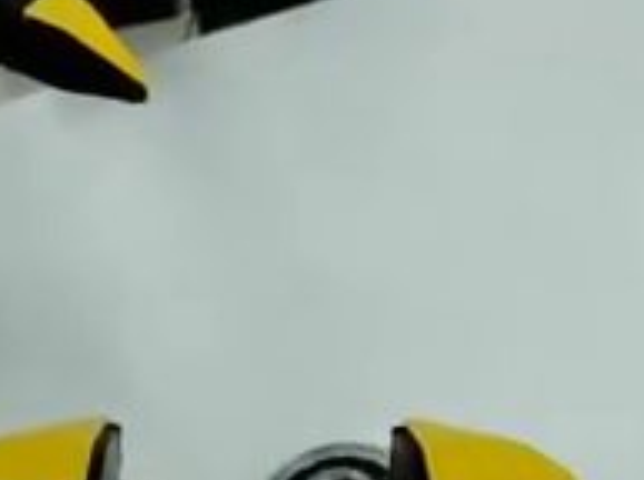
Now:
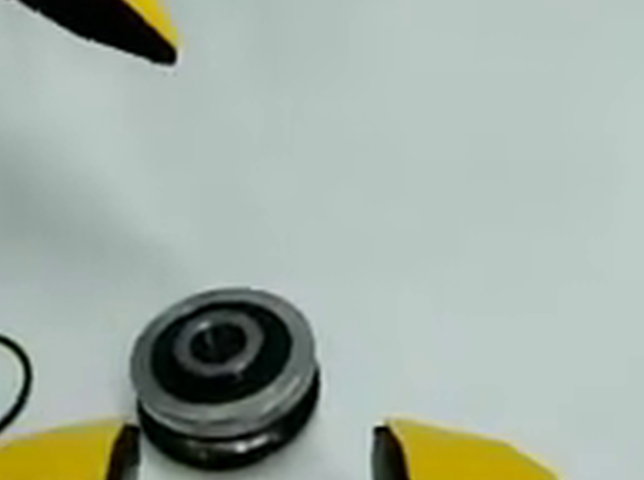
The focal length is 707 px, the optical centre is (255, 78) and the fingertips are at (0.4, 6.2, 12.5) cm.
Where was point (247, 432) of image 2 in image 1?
out of view
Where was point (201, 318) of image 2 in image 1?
[323, 472]
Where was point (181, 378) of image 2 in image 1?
out of view
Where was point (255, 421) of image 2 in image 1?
out of view
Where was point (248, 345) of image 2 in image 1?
out of view
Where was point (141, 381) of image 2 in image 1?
out of view
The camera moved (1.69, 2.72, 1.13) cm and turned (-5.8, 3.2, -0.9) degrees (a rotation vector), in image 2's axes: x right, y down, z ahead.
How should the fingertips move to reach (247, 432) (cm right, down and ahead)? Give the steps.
Match in image 1: out of view, so can't triangulate
Depth ≈ 13.2 cm
Right of the camera ≈ -0.2 cm
Down from the camera ≈ 7.3 cm
Offset = (right, down, depth) - fingertips = (-0.2, 7.3, 13.2) - (0.4, 6.2, 12.5) = (-0.6, 1.1, 0.7) cm
If I closed now, would that point be between the fingertips? maybe
